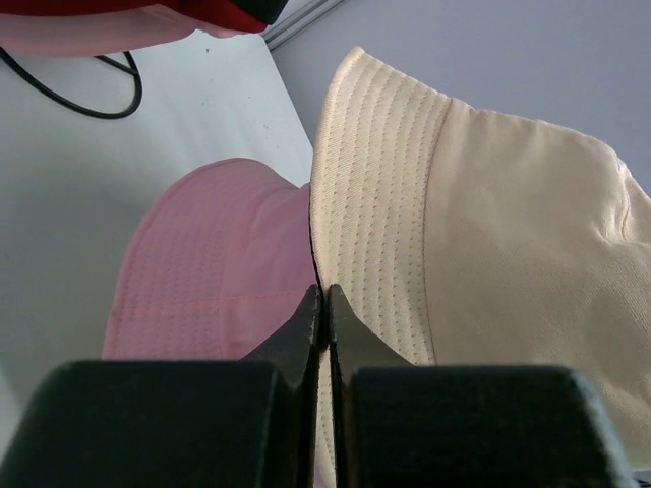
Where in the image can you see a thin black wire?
(68, 102)

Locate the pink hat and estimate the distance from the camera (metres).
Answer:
(203,264), 0.202 metres

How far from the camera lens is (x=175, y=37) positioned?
27.7cm

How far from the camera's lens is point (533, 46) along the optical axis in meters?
0.706

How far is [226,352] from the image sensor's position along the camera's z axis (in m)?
0.176

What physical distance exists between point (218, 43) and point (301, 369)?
64.2cm

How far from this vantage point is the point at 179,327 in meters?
0.188

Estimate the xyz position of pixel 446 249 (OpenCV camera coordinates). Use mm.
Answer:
(50, 4, 167)

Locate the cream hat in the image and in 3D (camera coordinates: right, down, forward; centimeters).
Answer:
(488, 224), at (6.9, -0.7, 16.9)

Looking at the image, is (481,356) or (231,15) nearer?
(481,356)

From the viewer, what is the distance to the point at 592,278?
6.15 inches

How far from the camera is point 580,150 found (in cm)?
18.0

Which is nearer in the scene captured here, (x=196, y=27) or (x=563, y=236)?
(x=563, y=236)

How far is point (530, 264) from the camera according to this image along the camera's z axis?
0.531 ft

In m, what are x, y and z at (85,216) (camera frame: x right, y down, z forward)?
(-0.173, -0.018, 0.287)

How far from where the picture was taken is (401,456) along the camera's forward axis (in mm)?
31

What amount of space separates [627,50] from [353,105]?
0.746 m

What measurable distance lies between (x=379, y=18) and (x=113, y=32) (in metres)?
0.652

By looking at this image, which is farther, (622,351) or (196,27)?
(196,27)

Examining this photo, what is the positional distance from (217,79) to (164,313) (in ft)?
1.482
